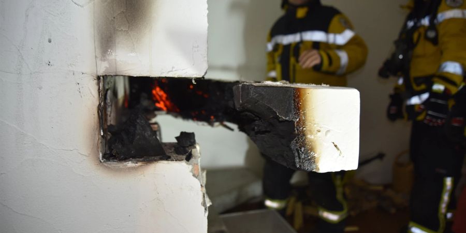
Is the firefighter's glove at pixel 437,106 or is the point at 321,166 the farther one from the camera?
A) the firefighter's glove at pixel 437,106
B) the point at 321,166
Answer:
A
Depth of the point at 94,164 from the viewer?
A) 41.1 in
B) 194.7 in
C) 89.4 in
D) 18.9 in
Answer:
A
Has the point at 24,178 got more than 80 in of space between it and the camera?
A) Yes
B) No
Answer:
B
Could you estimate how far the point at 347,66 is from the camera?
A) 152.5 in
B) 79.5 in
C) 292.3 in
Answer:
B
Now find how far the firefighter's glove at pixel 437,106 is from the point at 94,164.
A) 70.9 in
B) 120.5 in
Answer:
A
Give me the direct distance from the point at 321,166 to the point at 24,178.
A) 24.8 in
B) 37.7 in
Answer:
B
